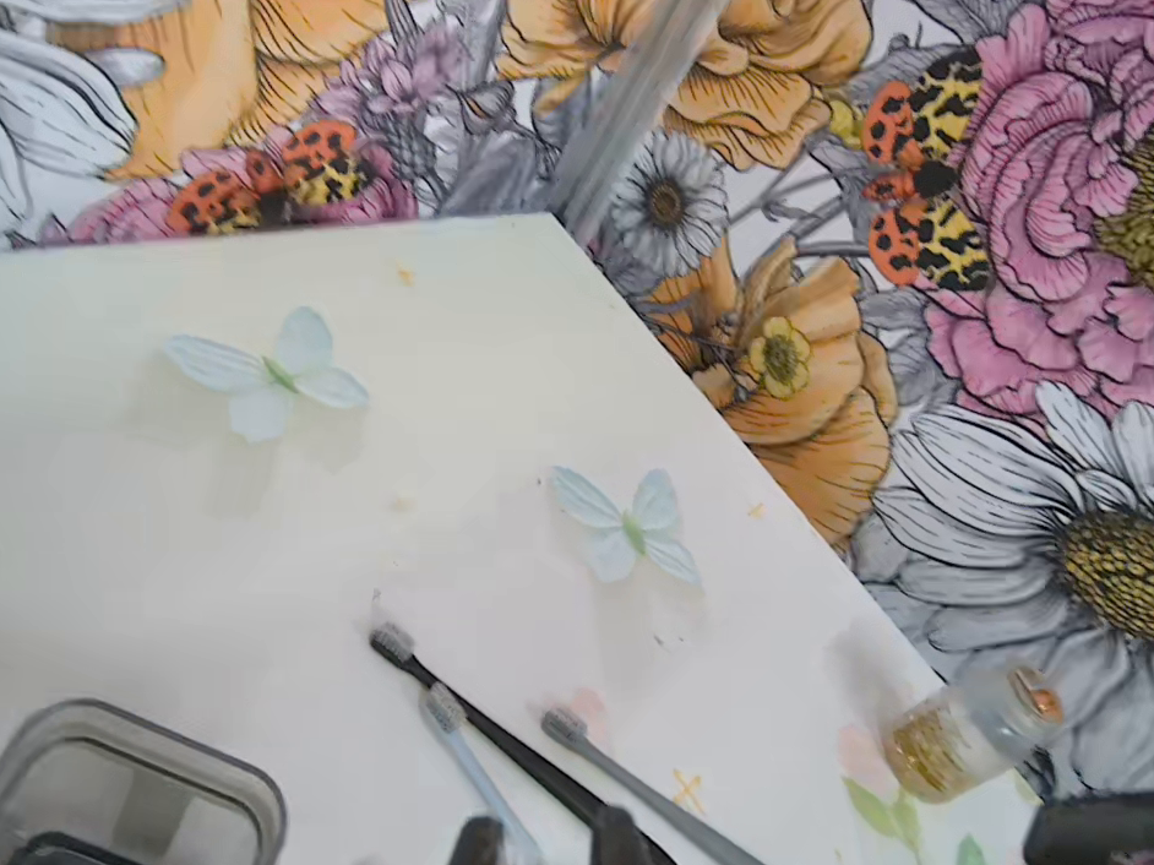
Measured end to end, the small bottle located at (x=970, y=733) is approximately 103 millimetres.
From the lens, the small bottle located at (x=970, y=733) is about 482 millimetres away.
